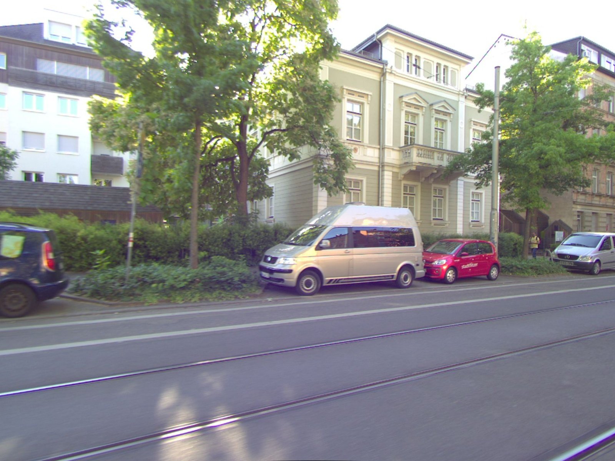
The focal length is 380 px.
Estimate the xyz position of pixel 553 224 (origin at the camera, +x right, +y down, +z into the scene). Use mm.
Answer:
(19603, -486, 29651)

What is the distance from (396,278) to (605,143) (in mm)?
11060

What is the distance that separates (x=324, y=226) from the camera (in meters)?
10.3

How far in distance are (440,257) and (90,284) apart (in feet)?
34.0

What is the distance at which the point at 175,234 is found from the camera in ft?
43.6

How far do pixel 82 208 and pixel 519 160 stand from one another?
16.3m

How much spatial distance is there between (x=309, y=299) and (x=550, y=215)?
29261 millimetres

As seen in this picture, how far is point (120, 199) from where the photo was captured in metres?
14.0

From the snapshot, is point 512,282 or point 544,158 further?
point 544,158

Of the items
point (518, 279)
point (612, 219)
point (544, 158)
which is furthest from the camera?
point (612, 219)

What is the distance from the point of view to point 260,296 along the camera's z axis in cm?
929

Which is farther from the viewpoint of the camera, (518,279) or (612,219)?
(612,219)

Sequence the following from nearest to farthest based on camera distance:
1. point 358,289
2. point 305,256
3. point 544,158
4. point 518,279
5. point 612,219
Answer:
point 305,256
point 358,289
point 518,279
point 544,158
point 612,219

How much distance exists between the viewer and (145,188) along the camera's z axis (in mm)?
11612

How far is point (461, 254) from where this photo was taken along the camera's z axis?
43.4ft

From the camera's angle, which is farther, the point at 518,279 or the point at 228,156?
the point at 228,156

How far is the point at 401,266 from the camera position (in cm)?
1149

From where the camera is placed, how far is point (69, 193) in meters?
13.4

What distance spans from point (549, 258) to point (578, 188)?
16.5 metres

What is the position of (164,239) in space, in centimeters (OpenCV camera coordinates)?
(-482, 30, 1289)

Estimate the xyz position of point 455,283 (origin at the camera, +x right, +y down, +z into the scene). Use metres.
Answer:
(4.83, 1.66, 12.22)

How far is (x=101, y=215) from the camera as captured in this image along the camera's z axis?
1347cm

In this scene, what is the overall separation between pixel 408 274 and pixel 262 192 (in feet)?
33.8
